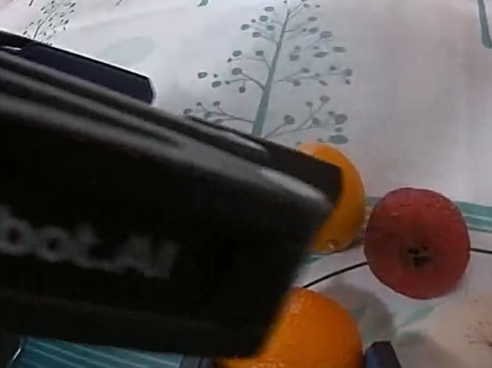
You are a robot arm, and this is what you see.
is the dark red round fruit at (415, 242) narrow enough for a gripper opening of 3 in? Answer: yes
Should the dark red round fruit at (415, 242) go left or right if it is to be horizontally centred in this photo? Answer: left
